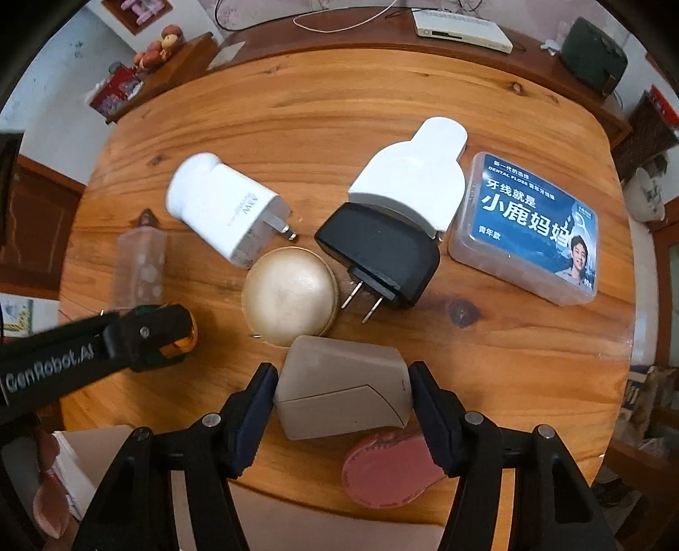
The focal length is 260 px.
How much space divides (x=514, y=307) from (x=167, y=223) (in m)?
0.250

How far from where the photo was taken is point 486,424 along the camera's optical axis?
67mm

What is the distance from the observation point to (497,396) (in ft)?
0.403

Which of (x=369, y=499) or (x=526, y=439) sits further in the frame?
(x=369, y=499)

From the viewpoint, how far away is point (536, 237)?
0.096 metres

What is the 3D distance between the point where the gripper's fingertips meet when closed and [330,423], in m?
0.034

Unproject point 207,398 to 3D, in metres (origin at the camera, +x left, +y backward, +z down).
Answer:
(0.091, -0.150, 0.066)

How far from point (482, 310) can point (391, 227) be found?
0.221ft

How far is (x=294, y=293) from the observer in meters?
0.129

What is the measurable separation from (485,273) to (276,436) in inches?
6.09

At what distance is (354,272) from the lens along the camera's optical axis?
119 mm

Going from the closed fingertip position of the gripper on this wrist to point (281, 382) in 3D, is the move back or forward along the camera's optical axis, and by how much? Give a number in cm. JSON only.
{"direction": "back", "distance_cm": 2.9}

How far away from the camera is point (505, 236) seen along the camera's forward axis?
100 millimetres

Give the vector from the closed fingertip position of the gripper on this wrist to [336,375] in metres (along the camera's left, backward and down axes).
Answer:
(0.004, 0.031, -0.007)

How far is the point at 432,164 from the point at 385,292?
74 millimetres

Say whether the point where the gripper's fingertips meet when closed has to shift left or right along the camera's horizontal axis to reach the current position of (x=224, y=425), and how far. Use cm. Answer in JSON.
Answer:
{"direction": "left", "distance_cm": 3.9}

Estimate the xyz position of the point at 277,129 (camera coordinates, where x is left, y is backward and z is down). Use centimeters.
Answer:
(5.0, -16.1, -12.7)

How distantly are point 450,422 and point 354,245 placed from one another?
0.085 metres

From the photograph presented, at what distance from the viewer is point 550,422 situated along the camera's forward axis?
0.373 feet

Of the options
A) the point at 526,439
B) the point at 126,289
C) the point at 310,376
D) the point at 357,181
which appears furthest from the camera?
the point at 126,289

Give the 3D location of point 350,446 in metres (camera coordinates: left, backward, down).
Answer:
(-0.004, -0.133, 0.084)

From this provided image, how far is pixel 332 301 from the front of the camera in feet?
0.419

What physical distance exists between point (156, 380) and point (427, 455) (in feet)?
0.639

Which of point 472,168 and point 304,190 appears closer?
point 472,168

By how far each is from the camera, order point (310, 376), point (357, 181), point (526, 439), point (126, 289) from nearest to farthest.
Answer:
point (526, 439)
point (310, 376)
point (357, 181)
point (126, 289)

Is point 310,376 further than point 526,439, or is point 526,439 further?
point 310,376

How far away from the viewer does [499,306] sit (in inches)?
5.02
